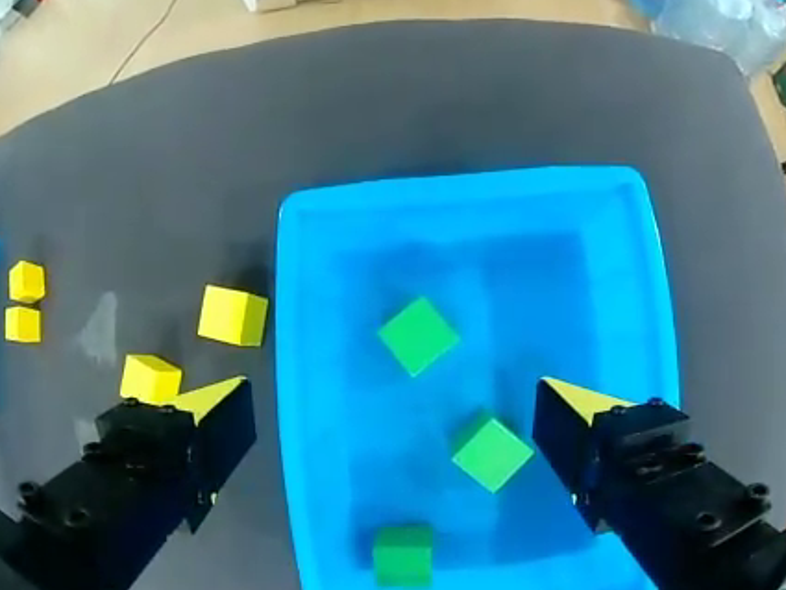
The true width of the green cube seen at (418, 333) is 2.9 cm.
